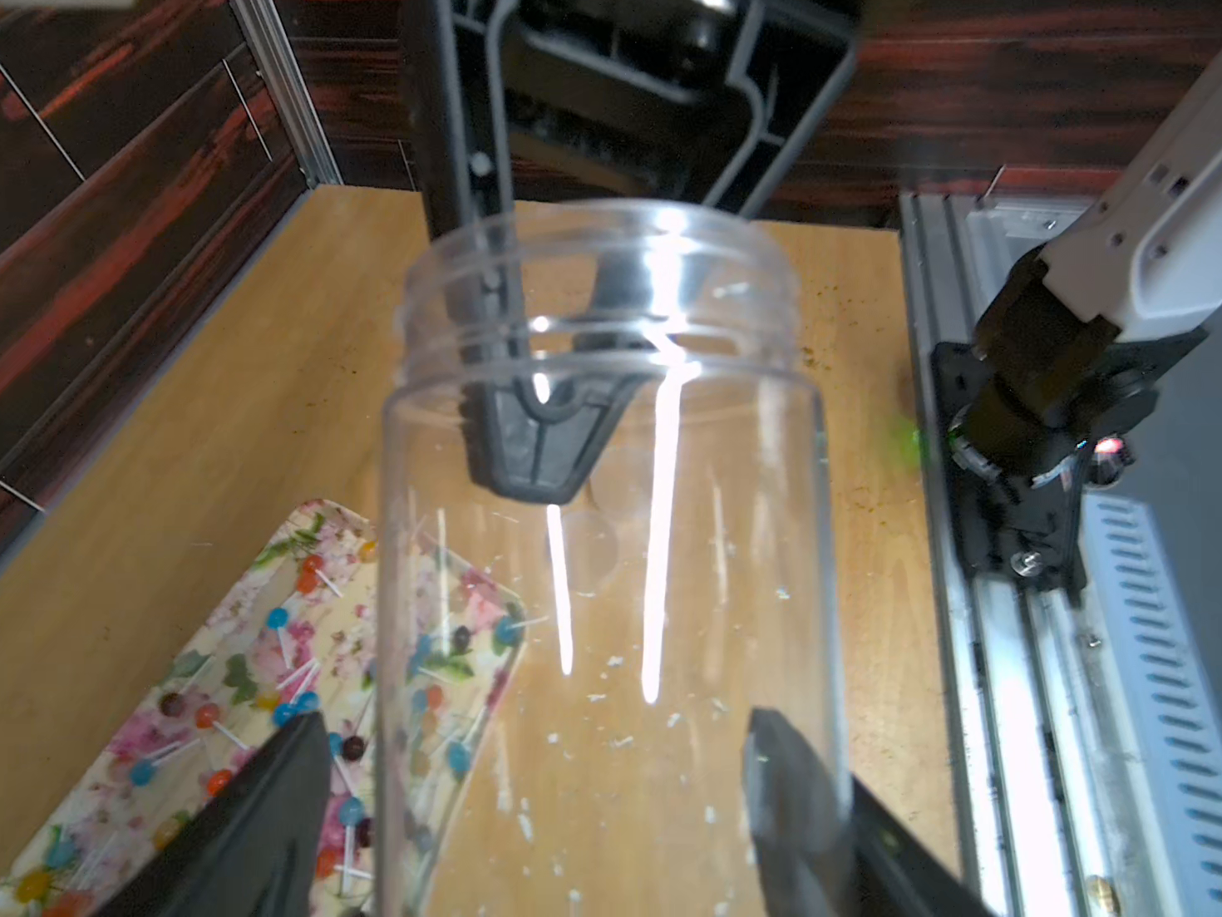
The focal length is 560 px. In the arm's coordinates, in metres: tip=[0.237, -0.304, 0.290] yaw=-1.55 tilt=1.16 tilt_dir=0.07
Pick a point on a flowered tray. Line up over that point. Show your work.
Flowered tray: pixel (279, 655)
Spot straight below the gripper: (590, 859)
Error right in the image ≈ -0.207 m
Error up in the image ≈ 0.108 m
Image right, in the arm's axes = (cos(yaw), sin(yaw)) = (cos(-1.55), sin(-1.55)) = (0.021, -1.000)
Image up, in the arm's axes = (-sin(yaw), cos(yaw)) = (1.000, 0.021)
Move = error right × image right + error up × image up = -0.207 × (0.021, -1.000) + 0.108 × (1.000, 0.021) = (0.104, 0.209) m
New position = tip + move = (0.237, -0.304) + (0.104, 0.209) = (0.341, -0.095) m
Length of the move = √(0.104² + 0.209²) = 0.233 m
Lined up to begin with (within 0.02 m)? 0.233 ≥ 0.02, so no
